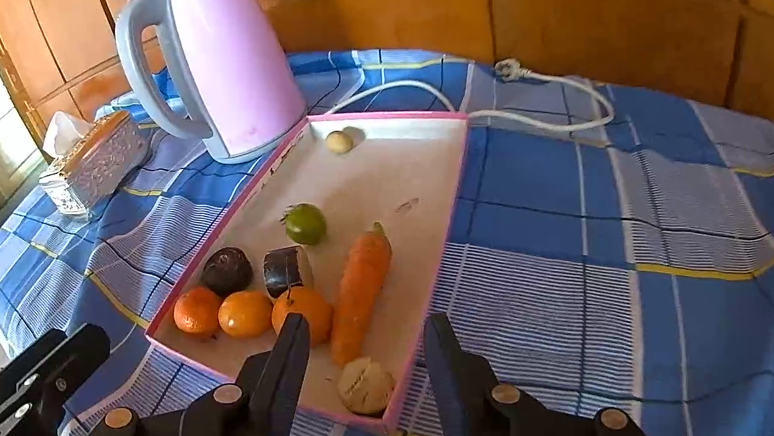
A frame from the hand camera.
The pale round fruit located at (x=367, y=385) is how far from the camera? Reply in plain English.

Roughly 18.3 cm from the viewpoint.

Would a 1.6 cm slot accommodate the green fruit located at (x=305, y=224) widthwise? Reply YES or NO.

NO

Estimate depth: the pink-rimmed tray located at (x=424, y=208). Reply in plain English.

Approximately 30.8 cm.

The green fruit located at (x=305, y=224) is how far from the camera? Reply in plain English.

29.3 cm or so.

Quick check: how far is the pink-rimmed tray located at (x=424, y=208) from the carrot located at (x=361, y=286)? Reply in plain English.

About 10.4 cm apart.

